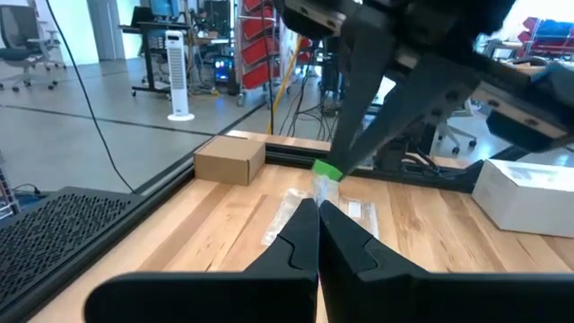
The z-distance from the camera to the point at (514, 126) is 16.9 cm.
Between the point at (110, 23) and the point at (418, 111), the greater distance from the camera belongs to the point at (110, 23).
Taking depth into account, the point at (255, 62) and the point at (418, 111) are 366.3 cm apart.
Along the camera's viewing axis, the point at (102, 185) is 188.9 cm out.
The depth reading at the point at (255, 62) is 356.3 cm.
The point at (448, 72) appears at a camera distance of 13.7 cm.
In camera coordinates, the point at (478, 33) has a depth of 14.2 cm.
